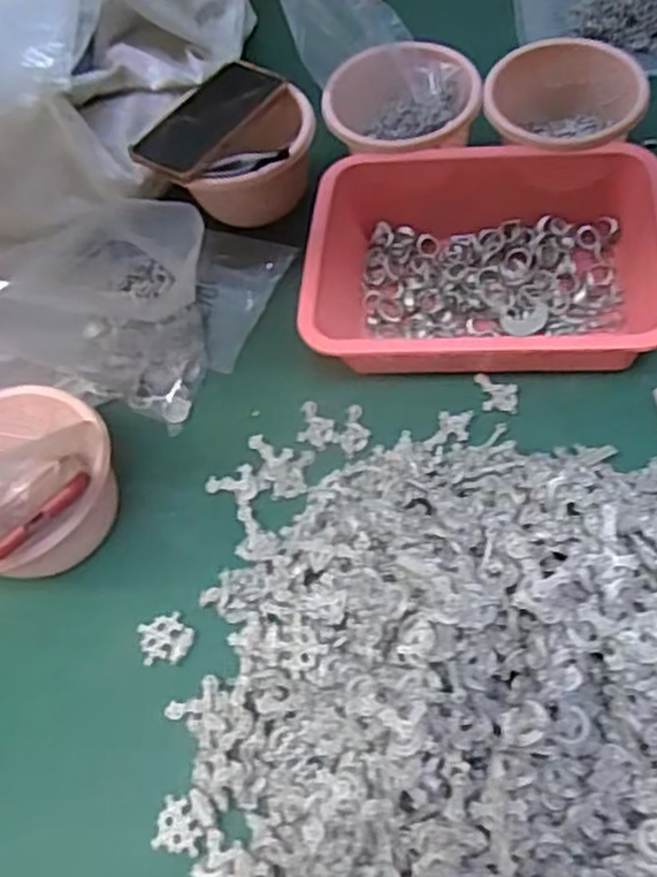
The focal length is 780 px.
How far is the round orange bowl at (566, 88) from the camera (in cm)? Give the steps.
Opposite edges: (483, 94), (650, 94)
Actual span ≈ 16.6 cm
Apparent span = 650 - 483 = 167 px
Depth = focal length × actual span / apparent span = 780 × 16.6 / 167 = 77.5 cm
